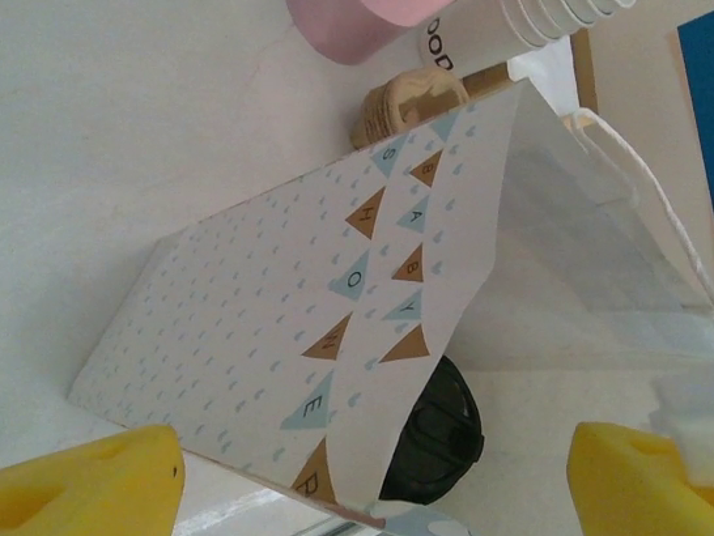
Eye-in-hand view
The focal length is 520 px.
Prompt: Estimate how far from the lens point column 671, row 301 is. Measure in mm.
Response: 201 mm

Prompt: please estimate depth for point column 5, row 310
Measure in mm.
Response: 276 mm

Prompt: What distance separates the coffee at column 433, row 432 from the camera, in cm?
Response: 28.3 cm

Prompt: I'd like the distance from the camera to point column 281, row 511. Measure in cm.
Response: 36.3 cm

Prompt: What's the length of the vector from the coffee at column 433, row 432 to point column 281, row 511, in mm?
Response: 148 mm

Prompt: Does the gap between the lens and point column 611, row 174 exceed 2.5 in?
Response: yes

